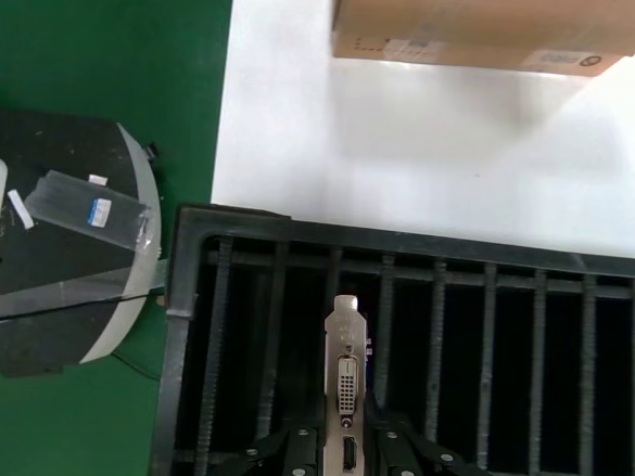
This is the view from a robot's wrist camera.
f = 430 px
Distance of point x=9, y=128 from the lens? Depth: 88.1 cm.
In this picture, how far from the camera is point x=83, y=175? Depth: 87.7 cm.
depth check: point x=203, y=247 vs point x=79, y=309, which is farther Farther: point x=79, y=309
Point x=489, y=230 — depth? Maybe 45.4 cm.
